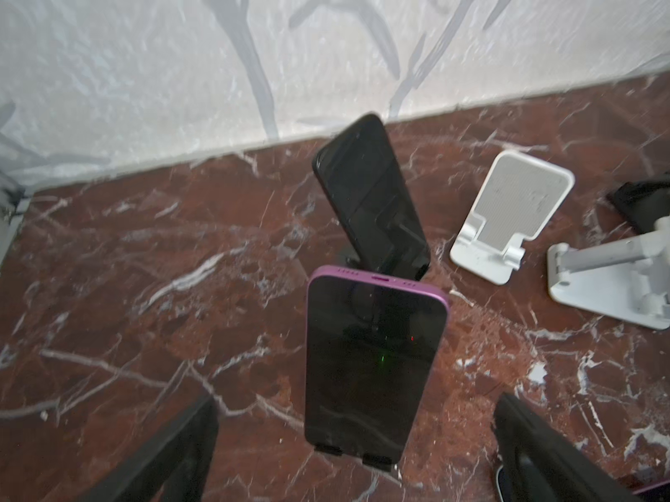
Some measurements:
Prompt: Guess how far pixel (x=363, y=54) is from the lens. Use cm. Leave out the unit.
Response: 39.5

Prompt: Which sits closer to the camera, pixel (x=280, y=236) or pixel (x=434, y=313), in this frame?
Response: pixel (x=434, y=313)

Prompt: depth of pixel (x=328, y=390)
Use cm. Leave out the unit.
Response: 17.4

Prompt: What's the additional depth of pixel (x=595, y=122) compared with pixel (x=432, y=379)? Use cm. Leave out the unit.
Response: 14.9

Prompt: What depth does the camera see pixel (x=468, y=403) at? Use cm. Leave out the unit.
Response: 24.3

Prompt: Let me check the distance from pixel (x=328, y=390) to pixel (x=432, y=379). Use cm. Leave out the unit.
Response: 12.9

